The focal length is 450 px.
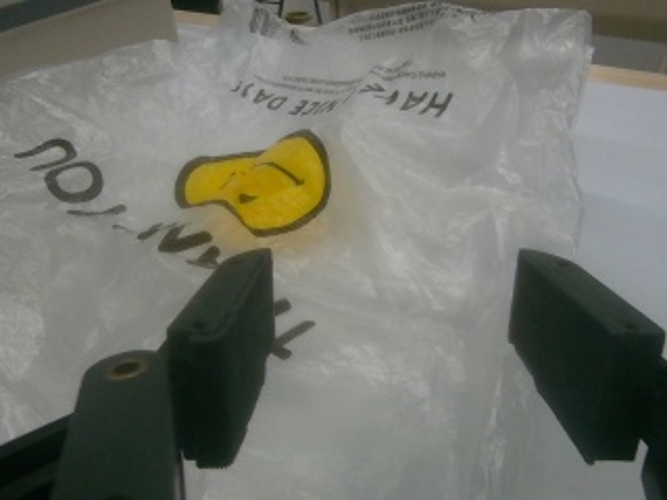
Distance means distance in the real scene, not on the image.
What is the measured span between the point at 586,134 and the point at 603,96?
0.067 meters

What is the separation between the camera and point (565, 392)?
0.077m

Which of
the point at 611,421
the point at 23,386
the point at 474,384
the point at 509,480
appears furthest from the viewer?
the point at 23,386

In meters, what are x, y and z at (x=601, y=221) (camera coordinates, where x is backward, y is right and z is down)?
(-0.252, 0.154, -0.016)

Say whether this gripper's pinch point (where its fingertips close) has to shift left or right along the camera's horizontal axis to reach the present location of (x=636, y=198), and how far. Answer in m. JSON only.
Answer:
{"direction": "right", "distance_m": 0.171}

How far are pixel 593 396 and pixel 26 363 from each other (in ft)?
0.766

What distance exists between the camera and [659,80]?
0.418m

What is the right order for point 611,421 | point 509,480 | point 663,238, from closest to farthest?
point 611,421 → point 509,480 → point 663,238

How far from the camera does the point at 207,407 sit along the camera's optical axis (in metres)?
0.070

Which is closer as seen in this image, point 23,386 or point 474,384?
point 474,384

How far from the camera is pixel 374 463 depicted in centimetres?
16.8

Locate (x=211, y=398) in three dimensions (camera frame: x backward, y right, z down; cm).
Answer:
(-7.0, -1.9, 2.3)

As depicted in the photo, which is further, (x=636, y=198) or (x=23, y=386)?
(x=636, y=198)

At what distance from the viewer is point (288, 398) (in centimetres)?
18.7

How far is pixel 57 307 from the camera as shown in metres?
0.234

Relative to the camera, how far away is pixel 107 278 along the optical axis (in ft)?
0.802

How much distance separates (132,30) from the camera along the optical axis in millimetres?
421

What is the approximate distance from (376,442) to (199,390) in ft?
0.398

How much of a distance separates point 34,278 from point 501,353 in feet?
0.784

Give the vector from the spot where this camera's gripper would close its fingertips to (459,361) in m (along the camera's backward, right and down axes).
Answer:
(-0.075, 0.039, 0.040)

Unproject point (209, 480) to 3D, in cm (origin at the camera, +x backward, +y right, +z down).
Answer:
(-16.8, -4.6, 8.5)

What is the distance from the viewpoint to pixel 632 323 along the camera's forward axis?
0.067 m

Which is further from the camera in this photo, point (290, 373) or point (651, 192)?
point (651, 192)

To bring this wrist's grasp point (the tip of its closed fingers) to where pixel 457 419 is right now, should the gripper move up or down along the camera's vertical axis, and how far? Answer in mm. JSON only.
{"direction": "down", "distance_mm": 59}

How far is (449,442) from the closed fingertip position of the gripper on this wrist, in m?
0.092

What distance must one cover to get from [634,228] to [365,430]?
0.193 m

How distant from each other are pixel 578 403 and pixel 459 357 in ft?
0.382
